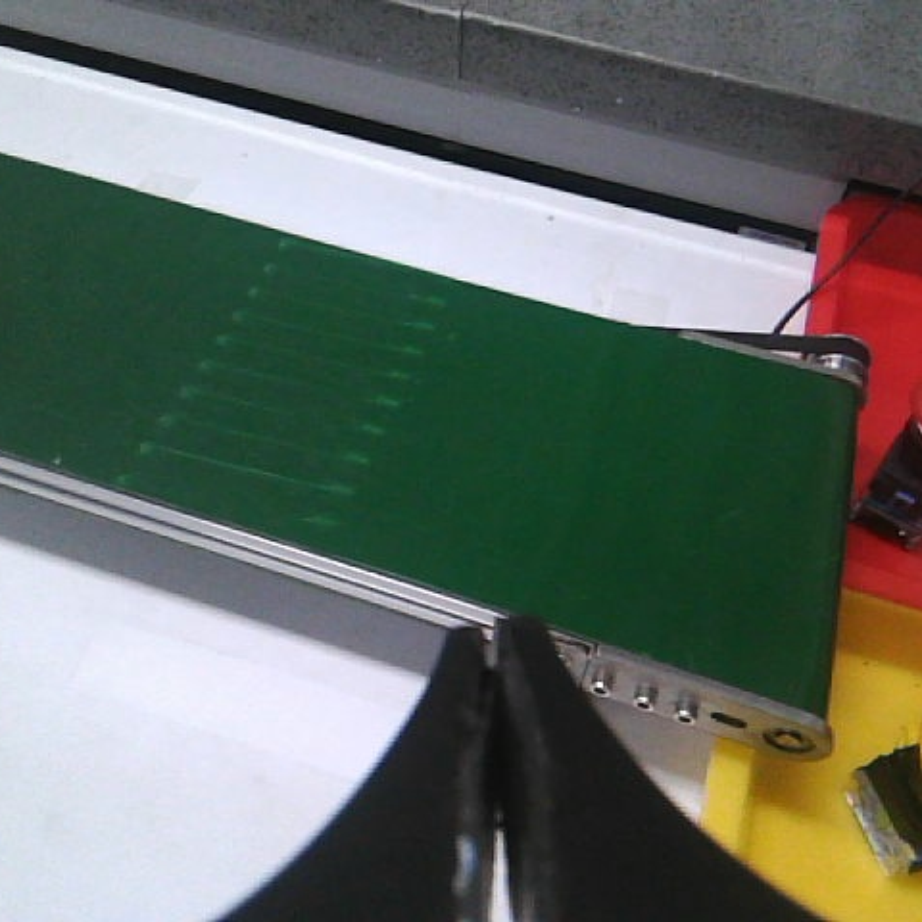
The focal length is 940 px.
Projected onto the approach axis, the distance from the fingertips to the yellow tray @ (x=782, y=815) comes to 185 millimetres.
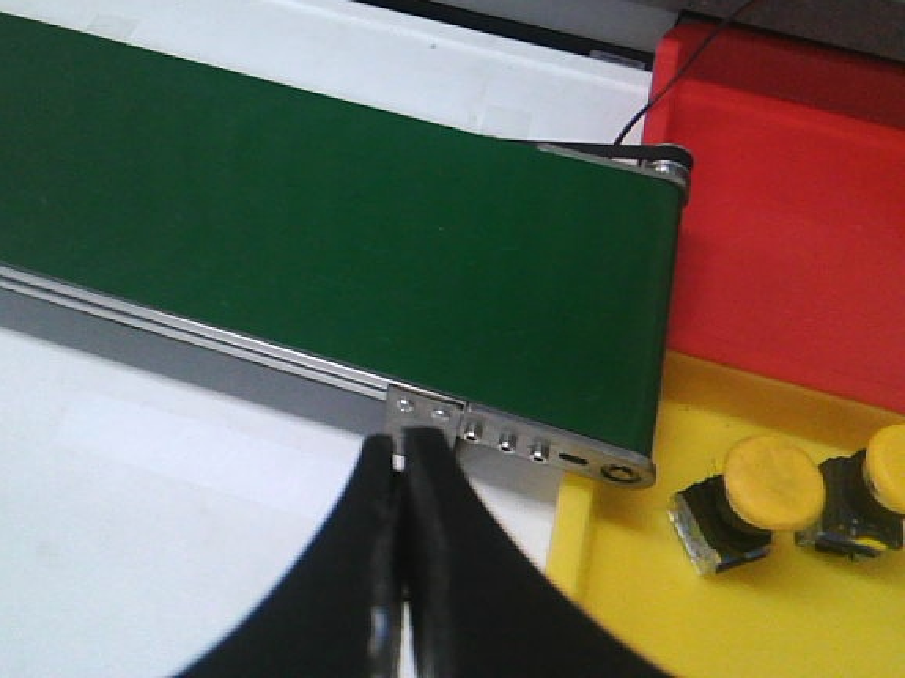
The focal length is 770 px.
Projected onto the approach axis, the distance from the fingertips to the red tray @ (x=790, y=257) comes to 333 millimetres.
